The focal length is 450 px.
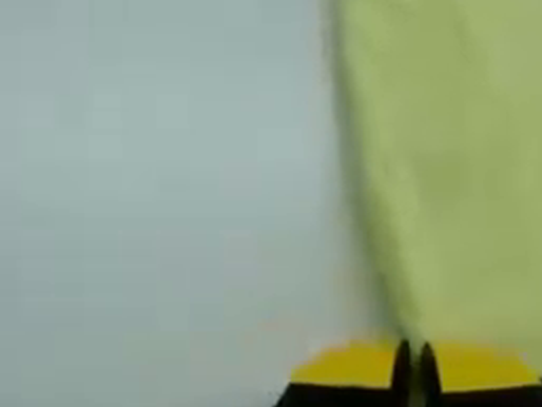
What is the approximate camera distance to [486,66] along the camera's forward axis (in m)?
0.171

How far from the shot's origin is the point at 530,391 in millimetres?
76

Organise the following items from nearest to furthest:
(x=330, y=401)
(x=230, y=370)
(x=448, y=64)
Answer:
(x=330, y=401), (x=230, y=370), (x=448, y=64)

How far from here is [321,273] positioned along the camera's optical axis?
0.136 metres

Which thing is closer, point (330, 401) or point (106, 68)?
point (330, 401)

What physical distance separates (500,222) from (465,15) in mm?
99

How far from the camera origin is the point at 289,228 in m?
0.138

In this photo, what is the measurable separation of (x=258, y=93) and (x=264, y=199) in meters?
0.036

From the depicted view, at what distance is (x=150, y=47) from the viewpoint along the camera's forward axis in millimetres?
145

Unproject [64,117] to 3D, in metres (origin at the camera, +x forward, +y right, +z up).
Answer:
(0.132, -0.069, 0.025)

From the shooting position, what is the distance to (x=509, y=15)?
188 mm

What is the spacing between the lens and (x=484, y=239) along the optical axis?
14.4 cm

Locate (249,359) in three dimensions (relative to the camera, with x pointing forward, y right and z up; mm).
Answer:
(125, -8, -45)

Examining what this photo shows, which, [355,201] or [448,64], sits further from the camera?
[448,64]

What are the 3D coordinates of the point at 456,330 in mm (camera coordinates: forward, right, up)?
(129, 56, -42)

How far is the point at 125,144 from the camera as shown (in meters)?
0.135

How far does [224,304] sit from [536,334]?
10.7 cm

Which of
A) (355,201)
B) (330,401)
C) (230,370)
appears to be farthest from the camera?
(355,201)

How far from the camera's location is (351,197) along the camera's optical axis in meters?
0.145

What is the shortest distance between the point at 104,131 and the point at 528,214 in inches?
6.09

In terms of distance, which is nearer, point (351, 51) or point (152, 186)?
point (152, 186)
